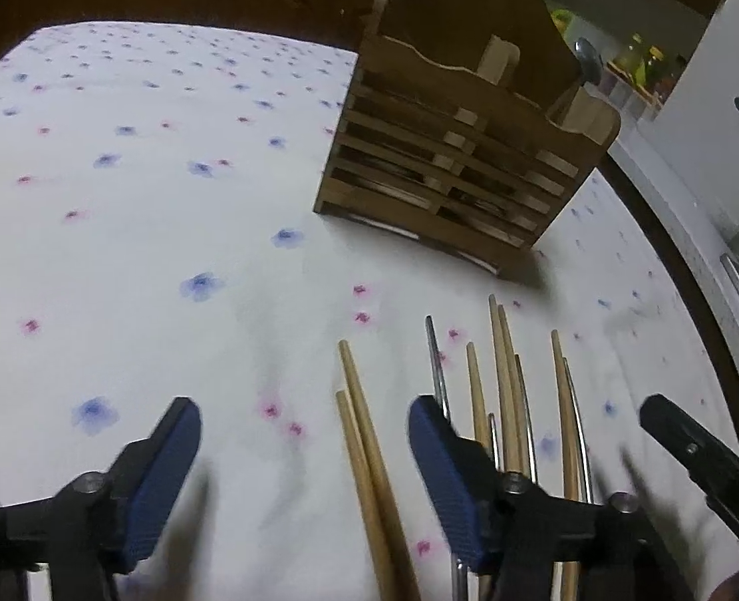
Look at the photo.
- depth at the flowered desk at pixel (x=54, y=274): 0.154 m.
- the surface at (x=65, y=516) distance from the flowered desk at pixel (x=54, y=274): 0.147 m.
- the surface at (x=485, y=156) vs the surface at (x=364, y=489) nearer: The surface at (x=364, y=489).
